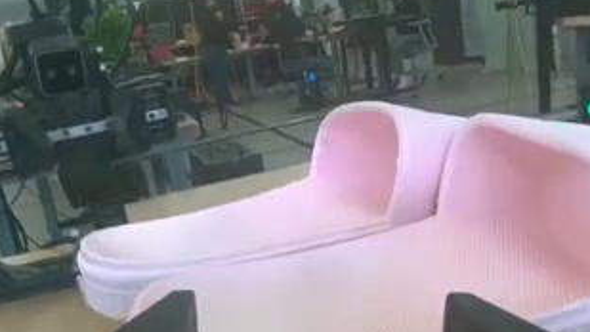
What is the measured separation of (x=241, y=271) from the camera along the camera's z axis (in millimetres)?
214

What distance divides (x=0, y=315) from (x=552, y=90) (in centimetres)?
344.0

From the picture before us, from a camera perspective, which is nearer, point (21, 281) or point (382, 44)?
point (21, 281)

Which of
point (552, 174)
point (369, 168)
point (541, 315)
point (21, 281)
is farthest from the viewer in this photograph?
point (21, 281)

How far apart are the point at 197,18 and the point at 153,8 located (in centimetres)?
30.6

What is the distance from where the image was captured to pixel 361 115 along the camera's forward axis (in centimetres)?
28.2

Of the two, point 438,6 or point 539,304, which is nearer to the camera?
point 539,304

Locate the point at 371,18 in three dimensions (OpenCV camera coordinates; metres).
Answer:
(0.524, -1.017, 4.424)

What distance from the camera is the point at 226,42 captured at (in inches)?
173.43

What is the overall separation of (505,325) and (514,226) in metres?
0.132

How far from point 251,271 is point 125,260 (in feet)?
0.187

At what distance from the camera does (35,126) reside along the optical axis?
0.554m

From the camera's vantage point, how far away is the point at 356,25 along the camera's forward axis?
4434 mm

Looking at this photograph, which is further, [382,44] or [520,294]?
[382,44]

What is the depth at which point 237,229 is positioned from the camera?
0.867 feet

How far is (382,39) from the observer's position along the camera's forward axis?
4.439 m

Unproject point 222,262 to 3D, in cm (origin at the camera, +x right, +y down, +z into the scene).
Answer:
(-2.7, 3.6, 22.7)

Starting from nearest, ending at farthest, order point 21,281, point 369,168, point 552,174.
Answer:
point 552,174 < point 369,168 < point 21,281

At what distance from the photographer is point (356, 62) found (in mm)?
4468

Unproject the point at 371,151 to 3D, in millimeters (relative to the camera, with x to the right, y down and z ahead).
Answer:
(33, -6, 272)

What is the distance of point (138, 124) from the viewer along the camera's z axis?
617mm

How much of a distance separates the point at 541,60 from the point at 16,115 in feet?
11.393

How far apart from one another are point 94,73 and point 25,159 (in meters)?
0.112
